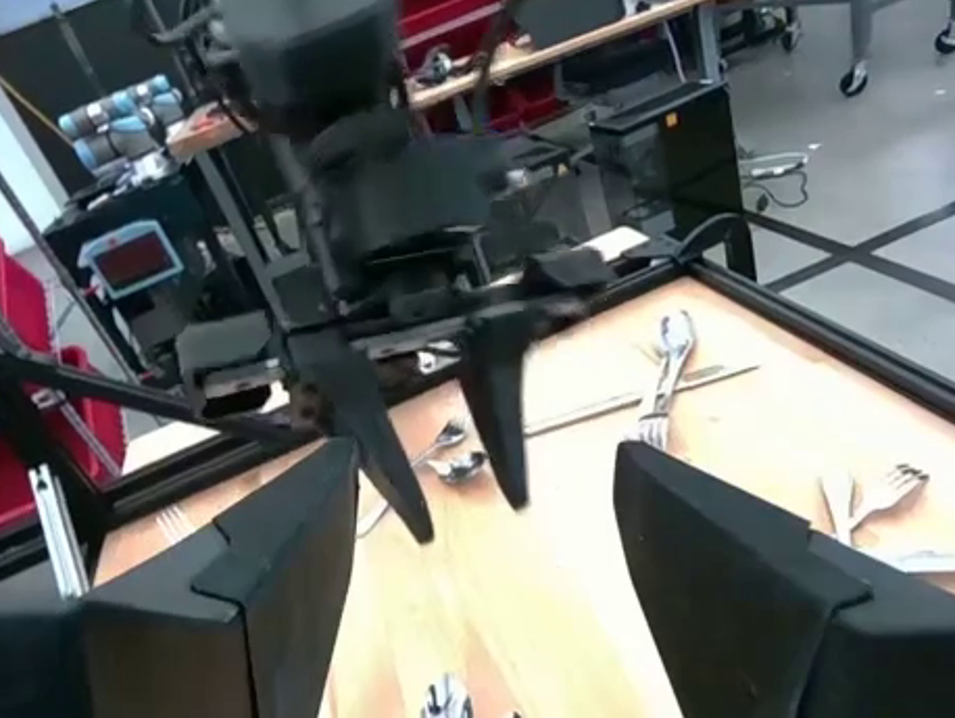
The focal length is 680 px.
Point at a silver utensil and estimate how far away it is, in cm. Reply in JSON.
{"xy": [903, 481], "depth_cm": 45.3}
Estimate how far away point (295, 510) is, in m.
0.08
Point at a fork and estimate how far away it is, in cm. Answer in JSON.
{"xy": [169, 520], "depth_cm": 71.2}
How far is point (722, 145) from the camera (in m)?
2.54
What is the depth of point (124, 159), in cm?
255.4
